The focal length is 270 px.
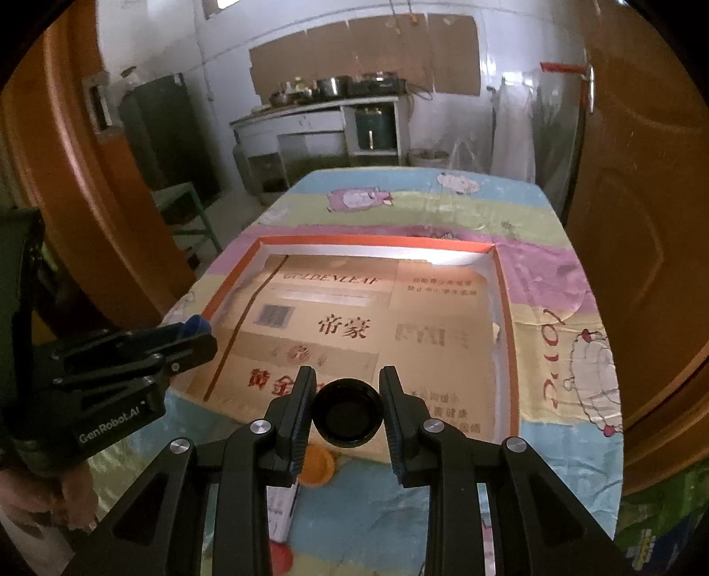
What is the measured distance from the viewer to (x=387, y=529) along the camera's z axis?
0.136 m

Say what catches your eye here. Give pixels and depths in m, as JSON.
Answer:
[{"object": "quilted tabletop", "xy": [554, 346], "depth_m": 0.208}, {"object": "orange cap", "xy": [317, 465], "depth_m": 0.167}, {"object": "black cap", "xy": [347, 412], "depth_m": 0.104}, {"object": "shallow cardboard tray", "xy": [505, 284], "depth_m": 0.226}, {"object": "small box", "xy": [281, 510], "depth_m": 0.146}]

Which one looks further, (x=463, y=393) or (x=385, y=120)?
(x=385, y=120)

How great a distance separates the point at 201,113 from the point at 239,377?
293.6 centimetres

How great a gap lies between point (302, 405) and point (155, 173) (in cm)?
271.8

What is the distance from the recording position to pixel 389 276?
299 mm

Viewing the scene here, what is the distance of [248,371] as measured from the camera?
0.240 meters

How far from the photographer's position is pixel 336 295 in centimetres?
28.9

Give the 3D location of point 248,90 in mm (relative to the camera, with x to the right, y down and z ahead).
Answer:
(-886, -1875, 1746)

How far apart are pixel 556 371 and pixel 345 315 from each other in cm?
21.1

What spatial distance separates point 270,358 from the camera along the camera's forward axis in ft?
0.807

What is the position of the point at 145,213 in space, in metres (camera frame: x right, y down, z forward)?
(-0.260, -0.115, 0.264)

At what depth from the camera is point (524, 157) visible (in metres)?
0.975

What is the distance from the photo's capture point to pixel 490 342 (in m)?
0.221

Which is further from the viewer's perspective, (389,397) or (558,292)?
(558,292)

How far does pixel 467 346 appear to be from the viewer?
22.3cm

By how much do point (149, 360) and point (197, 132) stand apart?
2.952 metres
